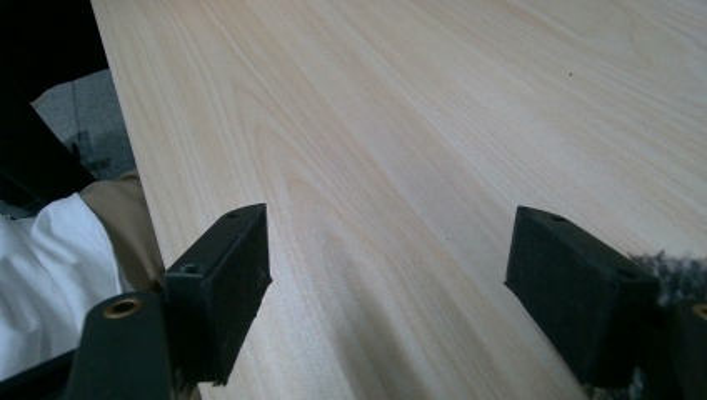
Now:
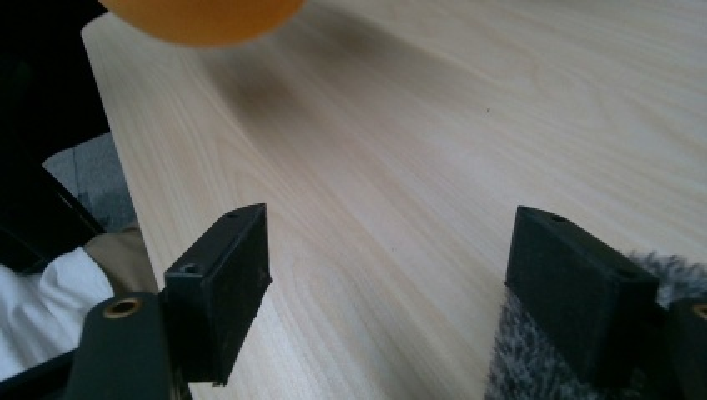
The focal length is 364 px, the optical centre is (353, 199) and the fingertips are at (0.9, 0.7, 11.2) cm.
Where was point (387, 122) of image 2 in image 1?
[443, 80]
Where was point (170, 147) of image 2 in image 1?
[178, 90]
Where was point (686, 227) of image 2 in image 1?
out of view
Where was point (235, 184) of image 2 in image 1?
[255, 140]
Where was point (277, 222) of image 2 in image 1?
[305, 192]
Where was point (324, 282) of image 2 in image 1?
[362, 271]
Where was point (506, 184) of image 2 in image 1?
[593, 170]
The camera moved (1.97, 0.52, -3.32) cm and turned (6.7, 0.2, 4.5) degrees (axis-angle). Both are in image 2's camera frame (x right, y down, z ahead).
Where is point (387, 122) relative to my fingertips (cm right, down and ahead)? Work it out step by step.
Match in image 1: (443, 80)
Lens distortion: small
With the camera's turn undone = (443, 80) rotated by (-6.7, -0.2, -4.5) degrees = (431, 119)
Parallax in x = 431 - 387 = 44 px
Pixels from centre = 431 - 353 = 78 px
Depth = (focal length × move right - pixels from centre × move ahead) / parallax = (364 × 1.97 - 78 × (-3.32)) / 44 = (717.08 - (-258.96)) / 44 = 976.04 / 44 = 22.2 cm
Right of the camera = (x - centre x) × depth / focal length = (387 - 353) × 22.2 / 364 = 2.1 cm
Down from the camera = (y - centre y) × depth / focal length = (122 - 199) × 22.2 / 364 = -4.7 cm
From the fingertips = (right, down, depth) - fingertips = (2.1, -4.7, 22.2) - (0.9, 0.7, 11.2) = (1.2, -5.4, 11.0) cm
If I closed now, would that point be between the fingertips? no
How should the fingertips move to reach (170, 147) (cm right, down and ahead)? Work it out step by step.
Match in image 1: (178, 90)
Lens distortion: small
With the camera's turn undone = (178, 90) rotated by (-6.7, -0.2, -4.5) degrees = (175, 148)
Parallax in x = 175 - 170 = 5 px, too small to triangulate
Depth ≈ 26.2 cm
Right of the camera = (x - centre x) × depth / focal length = (170 - 353) × 26.2 / 364 = -13.2 cm
Down from the camera = (y - centre y) × depth / focal length = (147 - 199) × 26.2 / 364 = -3.7 cm
From the fingertips = (right, down, depth) - fingertips = (-13.2, -3.7, 26.2) - (0.9, 0.7, 11.2) = (-14.1, -4.4, 15.0) cm
If I closed now, would that point be between the fingertips? no
